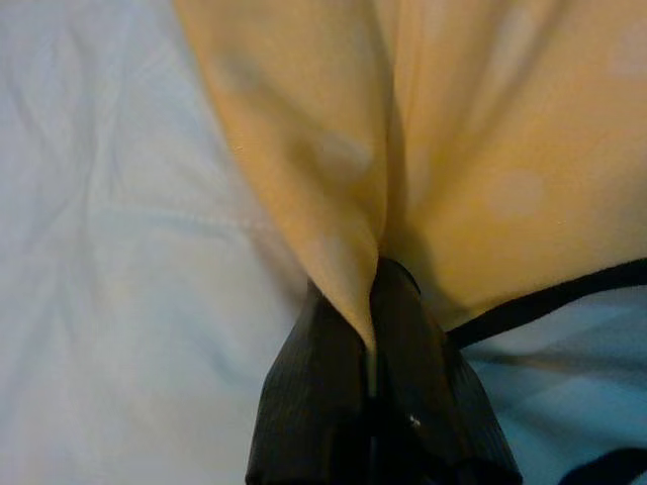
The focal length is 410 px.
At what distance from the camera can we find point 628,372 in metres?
0.074

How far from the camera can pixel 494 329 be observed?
78 millimetres

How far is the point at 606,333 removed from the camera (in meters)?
0.080

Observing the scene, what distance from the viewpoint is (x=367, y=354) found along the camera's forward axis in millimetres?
64

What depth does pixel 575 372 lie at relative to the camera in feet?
0.274

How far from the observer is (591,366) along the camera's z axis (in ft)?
0.267

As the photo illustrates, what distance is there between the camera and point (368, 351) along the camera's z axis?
64 mm

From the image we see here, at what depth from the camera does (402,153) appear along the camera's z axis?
0.283ft
